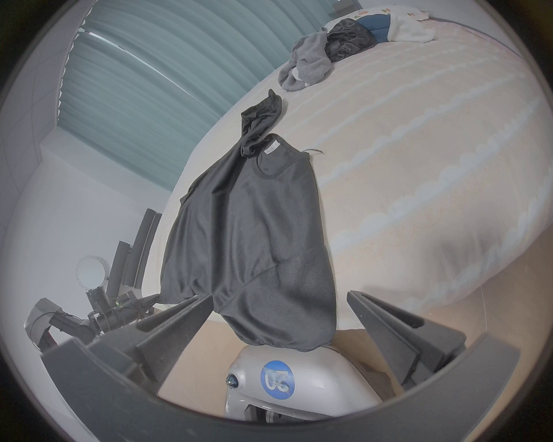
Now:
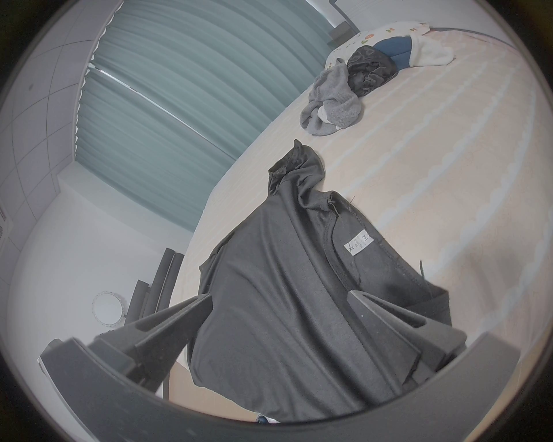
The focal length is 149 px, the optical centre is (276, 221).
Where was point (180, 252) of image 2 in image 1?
[159, 212]
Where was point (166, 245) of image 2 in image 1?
[147, 205]
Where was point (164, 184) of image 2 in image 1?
[146, 143]
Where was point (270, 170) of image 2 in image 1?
[242, 113]
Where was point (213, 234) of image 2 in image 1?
[192, 181]
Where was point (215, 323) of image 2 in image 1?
[184, 247]
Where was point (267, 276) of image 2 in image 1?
[228, 195]
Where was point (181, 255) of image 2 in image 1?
[160, 215]
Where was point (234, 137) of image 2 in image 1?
[221, 95]
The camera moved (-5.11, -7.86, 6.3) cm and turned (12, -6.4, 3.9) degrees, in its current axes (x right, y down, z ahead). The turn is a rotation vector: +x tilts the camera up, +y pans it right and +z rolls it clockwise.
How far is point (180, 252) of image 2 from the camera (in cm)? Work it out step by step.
In image 1: (159, 212)
Lens distortion: too large to triangulate
Estimated depth ≈ 217.1 cm
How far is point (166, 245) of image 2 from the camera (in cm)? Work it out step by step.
In image 1: (147, 205)
Lens distortion: too large to triangulate
Estimated depth ≈ 205.2 cm
